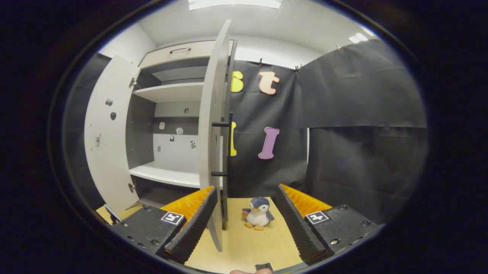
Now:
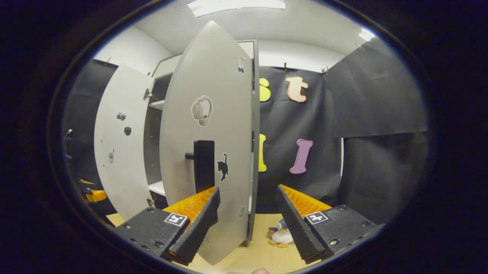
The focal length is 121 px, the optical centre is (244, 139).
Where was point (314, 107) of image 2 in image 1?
[283, 100]
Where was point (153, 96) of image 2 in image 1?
[137, 85]
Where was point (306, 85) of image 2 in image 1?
[277, 79]
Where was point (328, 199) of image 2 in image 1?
[297, 185]
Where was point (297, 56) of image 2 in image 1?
[275, 52]
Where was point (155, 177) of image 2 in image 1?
[135, 162]
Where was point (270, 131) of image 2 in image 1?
[240, 119]
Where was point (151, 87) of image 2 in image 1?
[136, 76]
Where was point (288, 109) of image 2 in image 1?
[258, 100]
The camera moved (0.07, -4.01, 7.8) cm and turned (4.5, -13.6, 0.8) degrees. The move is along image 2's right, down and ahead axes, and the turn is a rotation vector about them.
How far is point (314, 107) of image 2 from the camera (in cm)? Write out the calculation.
Match in image 1: (283, 100)
Lens distortion: too large to triangulate
Estimated depth ≈ 87.2 cm
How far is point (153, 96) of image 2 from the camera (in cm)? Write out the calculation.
Match in image 1: (137, 85)
Lens distortion: too large to triangulate
Estimated depth ≈ 44.6 cm
